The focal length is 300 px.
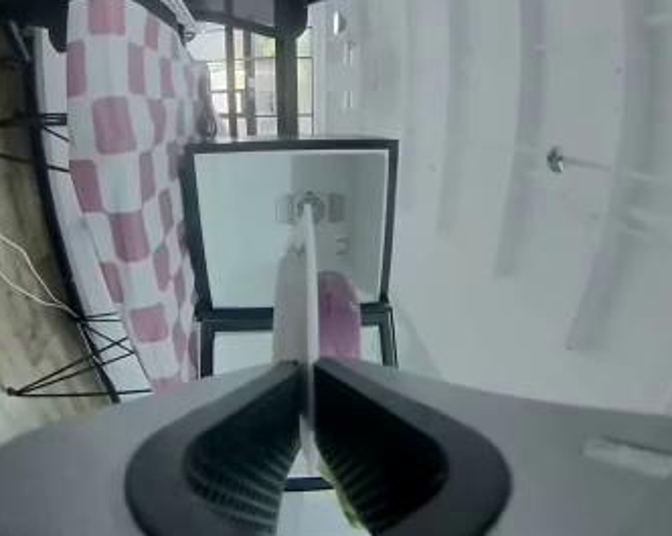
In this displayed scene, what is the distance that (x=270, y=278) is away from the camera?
902 millimetres

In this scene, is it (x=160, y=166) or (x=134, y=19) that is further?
(x=160, y=166)

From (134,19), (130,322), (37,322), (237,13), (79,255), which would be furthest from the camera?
(79,255)

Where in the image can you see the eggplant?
[341,312]

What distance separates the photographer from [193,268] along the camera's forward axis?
0.708 m

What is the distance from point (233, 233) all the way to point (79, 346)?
110.6cm

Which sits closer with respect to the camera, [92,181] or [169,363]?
[92,181]

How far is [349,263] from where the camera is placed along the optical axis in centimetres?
98.2

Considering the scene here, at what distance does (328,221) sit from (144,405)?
34.34 inches

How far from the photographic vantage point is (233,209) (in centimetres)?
85.9

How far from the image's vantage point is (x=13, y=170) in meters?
0.731

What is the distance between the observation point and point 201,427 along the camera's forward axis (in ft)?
0.217

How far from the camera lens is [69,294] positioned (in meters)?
1.105

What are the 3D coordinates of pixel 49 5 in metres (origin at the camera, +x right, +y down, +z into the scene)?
(-0.597, -0.542, 0.324)

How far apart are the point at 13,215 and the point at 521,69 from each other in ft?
14.720

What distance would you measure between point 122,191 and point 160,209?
0.415ft

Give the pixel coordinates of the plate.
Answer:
(302, 278)

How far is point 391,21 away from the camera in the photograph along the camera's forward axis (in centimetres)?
388.8

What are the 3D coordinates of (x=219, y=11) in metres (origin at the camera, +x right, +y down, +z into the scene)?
(-0.327, -0.753, 0.661)
